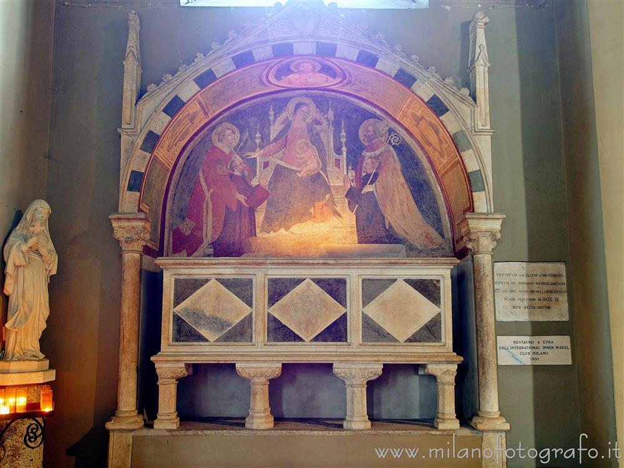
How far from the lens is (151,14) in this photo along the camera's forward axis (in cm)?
632

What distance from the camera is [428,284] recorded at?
18.8 feet

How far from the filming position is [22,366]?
520 centimetres

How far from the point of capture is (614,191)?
528 cm

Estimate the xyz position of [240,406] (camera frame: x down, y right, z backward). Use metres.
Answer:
(1.69, -0.70, -6.24)

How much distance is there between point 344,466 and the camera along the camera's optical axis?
5520 mm

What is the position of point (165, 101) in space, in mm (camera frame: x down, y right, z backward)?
(-1265, -1396, -6070)

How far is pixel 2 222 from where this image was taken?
5359mm

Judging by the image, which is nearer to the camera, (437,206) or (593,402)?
(593,402)

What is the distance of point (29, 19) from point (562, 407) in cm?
606

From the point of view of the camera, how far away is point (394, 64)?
20.2ft

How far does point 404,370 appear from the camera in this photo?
20.7 ft

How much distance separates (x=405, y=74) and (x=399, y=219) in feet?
4.75

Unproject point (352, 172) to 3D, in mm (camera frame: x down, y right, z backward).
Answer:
(-649, 425, -6715)

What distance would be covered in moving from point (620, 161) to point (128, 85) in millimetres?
4425

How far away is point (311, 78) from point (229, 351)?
2.92 metres

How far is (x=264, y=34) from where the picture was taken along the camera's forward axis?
614 cm

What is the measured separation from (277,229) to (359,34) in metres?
2.08

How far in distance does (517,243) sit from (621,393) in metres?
1.58
